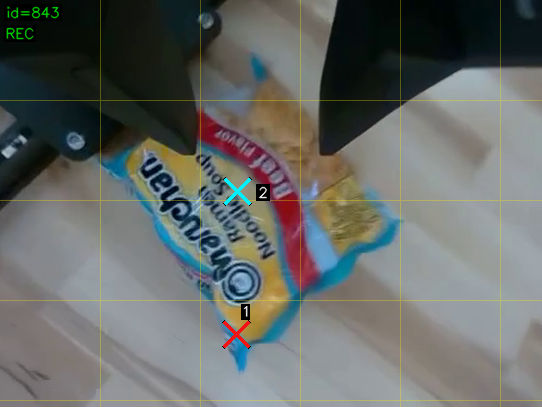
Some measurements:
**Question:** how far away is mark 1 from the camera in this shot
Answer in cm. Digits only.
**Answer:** 17.5

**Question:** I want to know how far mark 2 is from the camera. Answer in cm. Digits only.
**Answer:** 19.0

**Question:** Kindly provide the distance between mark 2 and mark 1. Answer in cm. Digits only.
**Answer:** 7.0

